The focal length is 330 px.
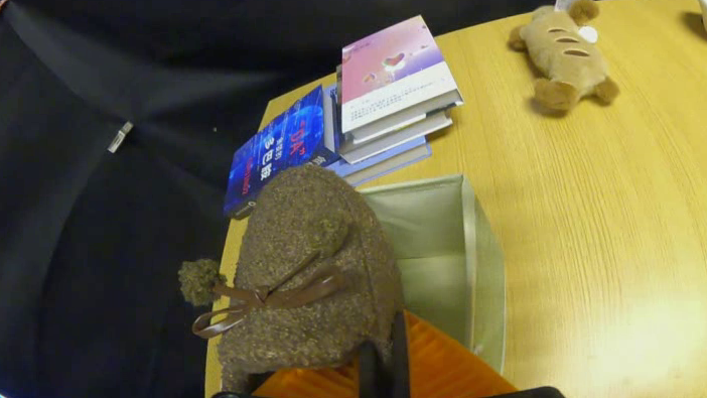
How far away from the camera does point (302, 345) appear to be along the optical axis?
105 millimetres

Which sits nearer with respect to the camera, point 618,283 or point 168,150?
point 618,283

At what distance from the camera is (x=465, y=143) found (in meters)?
0.429

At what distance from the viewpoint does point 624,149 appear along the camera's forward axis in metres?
0.295

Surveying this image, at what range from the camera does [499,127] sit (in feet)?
1.352

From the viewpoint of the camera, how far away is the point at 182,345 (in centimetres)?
74.2

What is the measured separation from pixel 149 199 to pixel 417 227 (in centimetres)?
81.7

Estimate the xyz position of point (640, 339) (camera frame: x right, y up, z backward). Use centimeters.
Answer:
(26.3, -16.0, -19.4)

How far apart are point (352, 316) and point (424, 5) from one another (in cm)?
68.4

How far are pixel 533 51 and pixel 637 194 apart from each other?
276mm

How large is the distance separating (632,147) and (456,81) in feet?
1.020

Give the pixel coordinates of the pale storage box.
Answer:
(480, 266)

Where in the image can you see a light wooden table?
(670, 231)

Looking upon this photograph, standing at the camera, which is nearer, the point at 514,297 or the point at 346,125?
the point at 514,297

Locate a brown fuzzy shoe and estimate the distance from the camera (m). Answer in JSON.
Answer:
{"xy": [311, 271], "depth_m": 0.128}

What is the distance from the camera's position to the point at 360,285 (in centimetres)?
12.8

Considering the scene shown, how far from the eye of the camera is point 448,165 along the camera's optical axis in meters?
0.426

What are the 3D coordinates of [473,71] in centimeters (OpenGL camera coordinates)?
(20.0, 24.8, -49.2)

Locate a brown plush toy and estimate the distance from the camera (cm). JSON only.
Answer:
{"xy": [564, 58], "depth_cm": 32.6}

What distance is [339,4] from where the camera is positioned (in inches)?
22.43

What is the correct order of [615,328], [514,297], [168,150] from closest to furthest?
[615,328], [514,297], [168,150]
